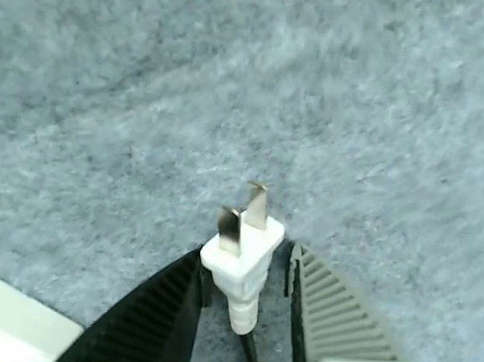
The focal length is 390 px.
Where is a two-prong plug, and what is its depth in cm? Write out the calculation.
Position in the image: (240, 262)
Opposite edges: (204, 245), (269, 266)
Size in the image = sqrt((269 - 204)^2 + (266 - 245)^2) = 68 px
Physical size ≈ 2.0 cm
Depth = focal length * physical size / size in the image = 390 * 2.0 / 68 = 11.5 cm
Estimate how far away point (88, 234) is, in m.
0.113
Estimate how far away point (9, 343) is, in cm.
10.7
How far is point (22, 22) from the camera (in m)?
0.086
